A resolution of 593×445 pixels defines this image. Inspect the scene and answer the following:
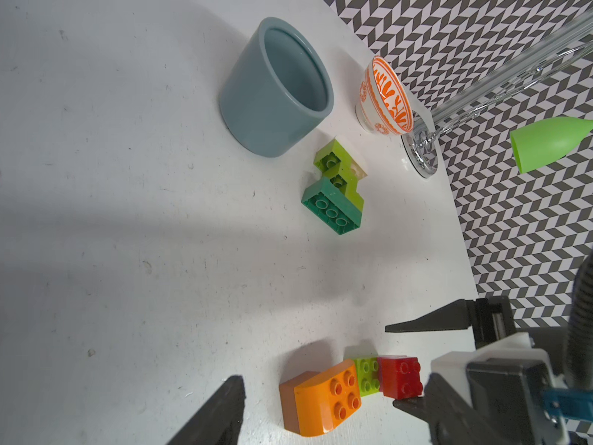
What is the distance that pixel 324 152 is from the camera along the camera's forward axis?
0.967 ft

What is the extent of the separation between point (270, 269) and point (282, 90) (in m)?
0.135

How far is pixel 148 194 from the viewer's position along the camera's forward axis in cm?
18.2

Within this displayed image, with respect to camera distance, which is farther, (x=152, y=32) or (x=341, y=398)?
(x=152, y=32)

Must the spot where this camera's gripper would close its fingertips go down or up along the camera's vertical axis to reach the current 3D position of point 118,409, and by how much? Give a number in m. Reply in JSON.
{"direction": "down", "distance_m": 0.038}

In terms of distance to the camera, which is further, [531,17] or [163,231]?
[531,17]

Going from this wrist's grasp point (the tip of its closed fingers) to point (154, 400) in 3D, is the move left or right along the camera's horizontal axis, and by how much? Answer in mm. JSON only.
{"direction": "left", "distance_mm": 93}

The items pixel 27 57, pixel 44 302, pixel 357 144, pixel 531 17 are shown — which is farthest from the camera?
pixel 531 17

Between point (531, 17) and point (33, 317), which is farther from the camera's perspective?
point (531, 17)

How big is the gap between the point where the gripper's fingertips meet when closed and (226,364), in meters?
0.113

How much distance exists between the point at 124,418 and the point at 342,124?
377mm

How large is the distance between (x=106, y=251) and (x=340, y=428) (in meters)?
0.232

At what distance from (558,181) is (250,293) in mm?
765

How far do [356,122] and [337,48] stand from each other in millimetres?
131

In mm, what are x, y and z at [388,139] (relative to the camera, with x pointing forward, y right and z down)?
(476, 183, -150)

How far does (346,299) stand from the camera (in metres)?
0.276

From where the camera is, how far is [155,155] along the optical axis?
19.2cm

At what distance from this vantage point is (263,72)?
0.627 feet

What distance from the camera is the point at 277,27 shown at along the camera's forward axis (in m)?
0.206

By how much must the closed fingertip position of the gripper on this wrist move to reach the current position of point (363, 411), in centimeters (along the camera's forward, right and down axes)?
(15.2, 6.0, 12.9)

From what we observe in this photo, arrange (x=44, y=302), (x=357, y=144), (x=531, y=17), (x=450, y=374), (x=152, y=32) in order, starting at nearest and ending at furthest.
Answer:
(x=450, y=374)
(x=44, y=302)
(x=152, y=32)
(x=357, y=144)
(x=531, y=17)

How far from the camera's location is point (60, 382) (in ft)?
0.426

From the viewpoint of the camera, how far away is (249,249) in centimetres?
21.7

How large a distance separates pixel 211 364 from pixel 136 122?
6.54 inches

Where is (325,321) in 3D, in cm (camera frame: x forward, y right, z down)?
(24.7, 3.1, 9.6)

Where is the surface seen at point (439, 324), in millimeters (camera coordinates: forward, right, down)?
(189, 119, 79)

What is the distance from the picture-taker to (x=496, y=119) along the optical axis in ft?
2.139
